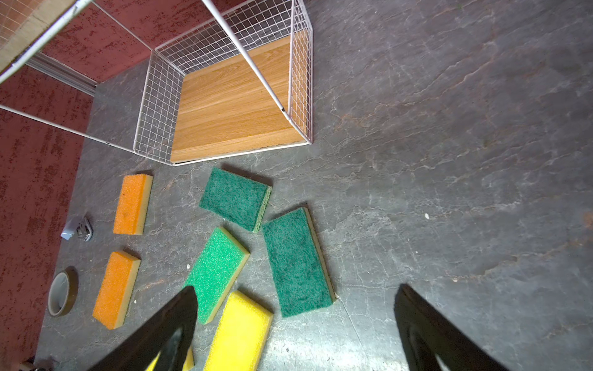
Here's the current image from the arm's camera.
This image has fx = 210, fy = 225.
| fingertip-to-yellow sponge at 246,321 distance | 23.2 cm. |
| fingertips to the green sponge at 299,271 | 18.0 cm. |
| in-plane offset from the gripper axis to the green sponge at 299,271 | Right: 1.1 cm, then down: 12.7 cm. |
